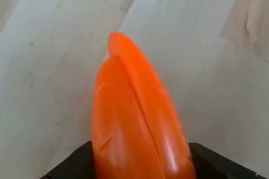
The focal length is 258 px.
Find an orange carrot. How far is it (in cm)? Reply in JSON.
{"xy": [138, 133], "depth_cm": 8.1}
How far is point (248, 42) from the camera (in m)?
0.12
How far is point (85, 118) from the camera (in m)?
0.12
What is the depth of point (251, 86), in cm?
12.3
